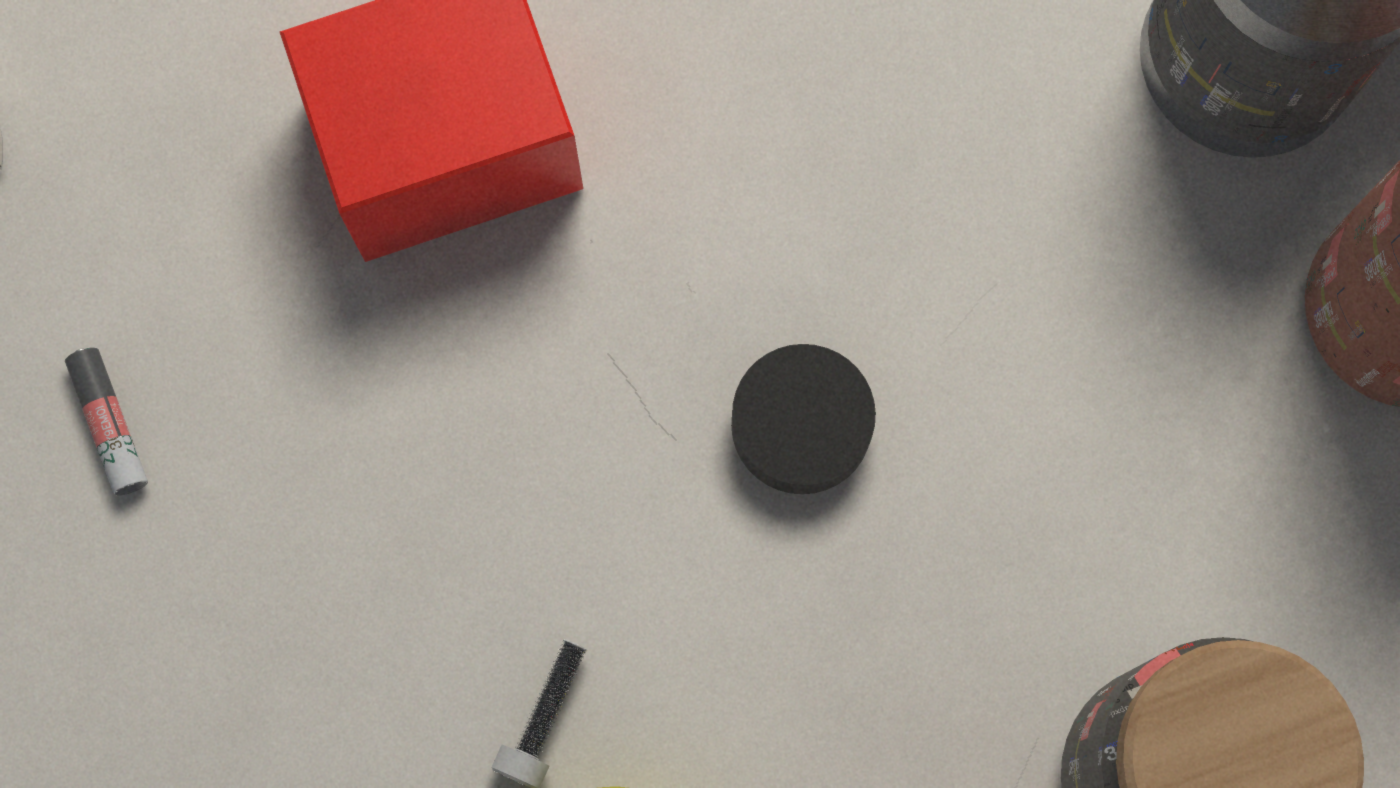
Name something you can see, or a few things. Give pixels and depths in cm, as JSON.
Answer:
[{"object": "cap", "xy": [802, 418], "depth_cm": 71.2}, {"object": "bolt", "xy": [524, 755], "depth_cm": 69.5}]

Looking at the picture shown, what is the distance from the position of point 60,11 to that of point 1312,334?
394mm

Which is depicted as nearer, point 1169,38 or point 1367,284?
point 1367,284

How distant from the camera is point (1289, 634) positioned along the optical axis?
71.6cm

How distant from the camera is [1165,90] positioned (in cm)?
73.5

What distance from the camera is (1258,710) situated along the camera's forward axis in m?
0.613

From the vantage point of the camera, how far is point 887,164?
29.35 inches

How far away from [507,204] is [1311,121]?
238mm

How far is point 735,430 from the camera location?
71.1 centimetres

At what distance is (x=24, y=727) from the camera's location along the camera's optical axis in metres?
0.711

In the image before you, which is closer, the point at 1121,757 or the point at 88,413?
the point at 1121,757

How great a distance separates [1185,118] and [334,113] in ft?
0.833

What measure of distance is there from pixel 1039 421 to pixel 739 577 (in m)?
0.101

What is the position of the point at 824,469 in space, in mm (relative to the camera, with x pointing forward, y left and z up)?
(709, -36, -22)

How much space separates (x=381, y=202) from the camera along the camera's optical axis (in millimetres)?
689

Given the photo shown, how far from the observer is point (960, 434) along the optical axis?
0.729m

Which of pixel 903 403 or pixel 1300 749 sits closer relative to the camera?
pixel 1300 749

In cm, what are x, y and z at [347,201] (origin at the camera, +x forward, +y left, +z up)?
(68.6, 9.9, 5.4)
